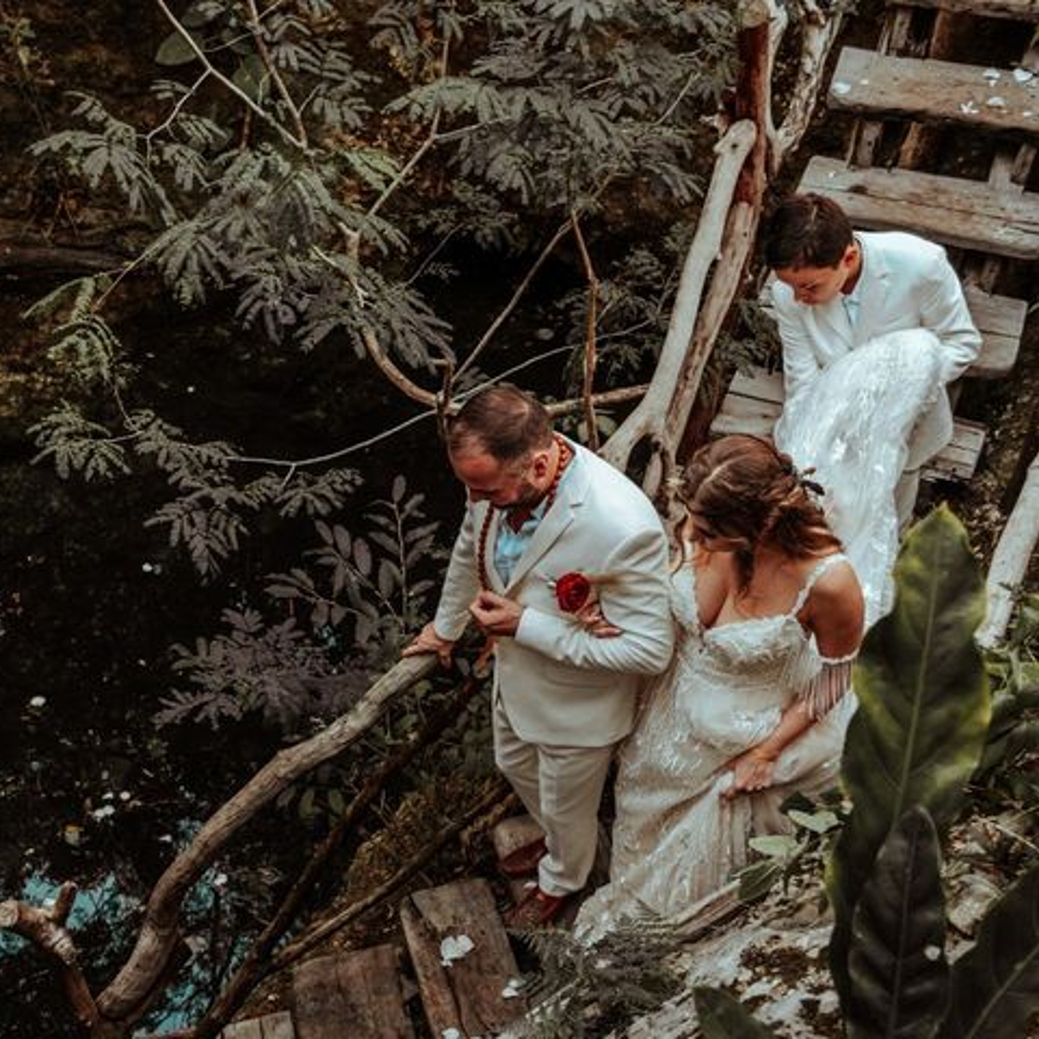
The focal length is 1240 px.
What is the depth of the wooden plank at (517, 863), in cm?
390.2
